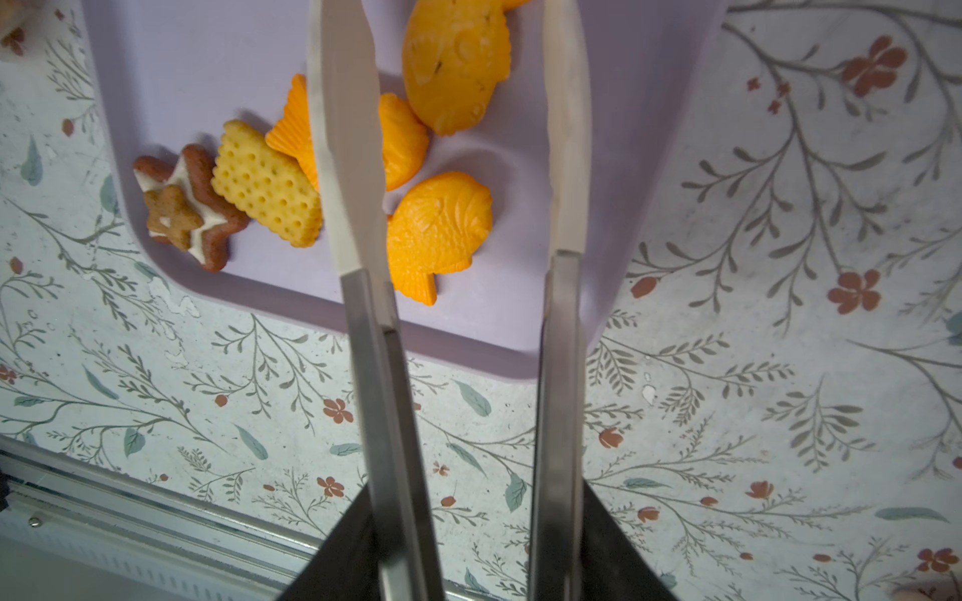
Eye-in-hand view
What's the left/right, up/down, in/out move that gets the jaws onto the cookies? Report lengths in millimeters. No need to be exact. Shift 15 mm to the left, 51 mm up and 63 mm forward.
